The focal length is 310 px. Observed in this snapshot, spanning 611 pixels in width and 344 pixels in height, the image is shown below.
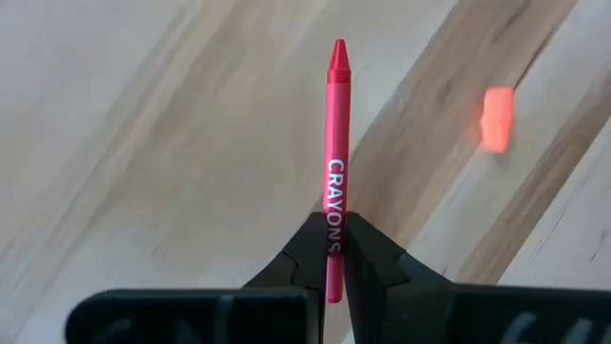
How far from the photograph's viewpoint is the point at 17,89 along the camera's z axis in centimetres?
11.7

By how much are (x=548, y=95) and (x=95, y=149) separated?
192 millimetres

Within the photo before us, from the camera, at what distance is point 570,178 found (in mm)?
138

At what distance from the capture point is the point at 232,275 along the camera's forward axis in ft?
0.413

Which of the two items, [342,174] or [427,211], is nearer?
[342,174]

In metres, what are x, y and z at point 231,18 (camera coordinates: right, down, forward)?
(-0.030, -0.061, 0.124)

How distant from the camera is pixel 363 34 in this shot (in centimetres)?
12.8

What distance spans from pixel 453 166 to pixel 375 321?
0.091m

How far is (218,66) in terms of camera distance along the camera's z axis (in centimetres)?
12.4

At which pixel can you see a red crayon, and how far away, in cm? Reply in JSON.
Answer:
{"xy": [333, 167], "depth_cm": 9.8}

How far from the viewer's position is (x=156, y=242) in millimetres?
123

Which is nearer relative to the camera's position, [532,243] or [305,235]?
[305,235]

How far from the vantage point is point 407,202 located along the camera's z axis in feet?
0.433

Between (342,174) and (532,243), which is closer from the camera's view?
(342,174)

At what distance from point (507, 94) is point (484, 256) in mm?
70

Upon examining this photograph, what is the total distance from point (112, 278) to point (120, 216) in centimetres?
2.5

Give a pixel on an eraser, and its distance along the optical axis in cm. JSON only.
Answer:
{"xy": [498, 120], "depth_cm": 12.7}

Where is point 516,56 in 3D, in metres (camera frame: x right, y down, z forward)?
(0.092, -0.051, 0.135)

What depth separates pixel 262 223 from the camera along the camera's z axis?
0.127 m
